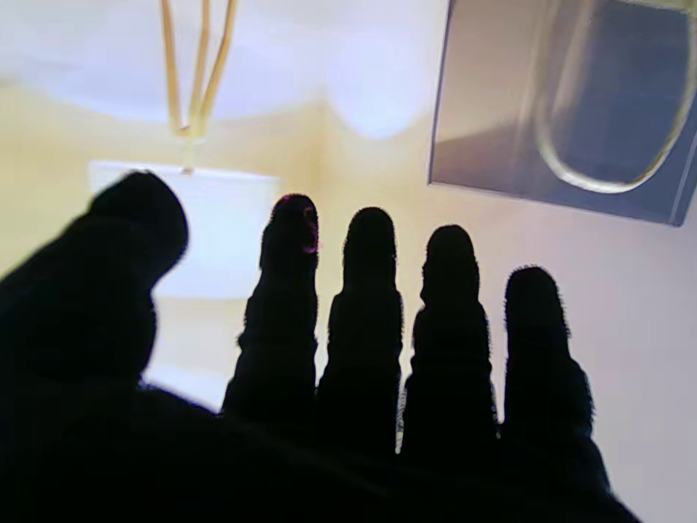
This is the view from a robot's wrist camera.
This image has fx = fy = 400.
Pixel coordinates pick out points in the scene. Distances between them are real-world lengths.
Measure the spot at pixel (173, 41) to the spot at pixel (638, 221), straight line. 64.6 centimetres.
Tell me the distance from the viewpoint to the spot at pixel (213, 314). 56.1 centimetres.
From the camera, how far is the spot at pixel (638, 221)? 52.2 centimetres.
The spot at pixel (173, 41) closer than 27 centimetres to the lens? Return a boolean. False
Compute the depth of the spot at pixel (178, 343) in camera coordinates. 56.1 centimetres.
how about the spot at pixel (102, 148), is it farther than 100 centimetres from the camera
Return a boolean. False
